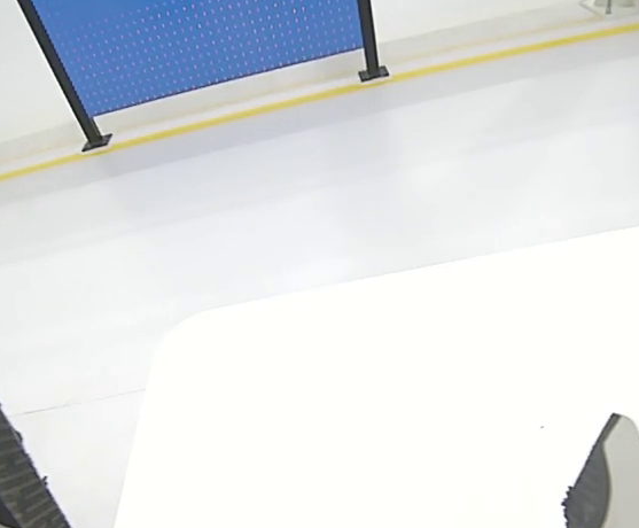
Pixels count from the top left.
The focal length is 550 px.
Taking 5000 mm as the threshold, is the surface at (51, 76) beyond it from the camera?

nope

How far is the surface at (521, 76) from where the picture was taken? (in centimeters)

Maybe 289.3 cm.

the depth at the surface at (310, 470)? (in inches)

13.2 in, roughly.

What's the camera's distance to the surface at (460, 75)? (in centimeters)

Approximately 306.5 cm.

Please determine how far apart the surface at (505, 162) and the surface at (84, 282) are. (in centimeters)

Roughly 168.1 cm in a straight line.

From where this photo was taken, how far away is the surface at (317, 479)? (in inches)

12.9 in or so.

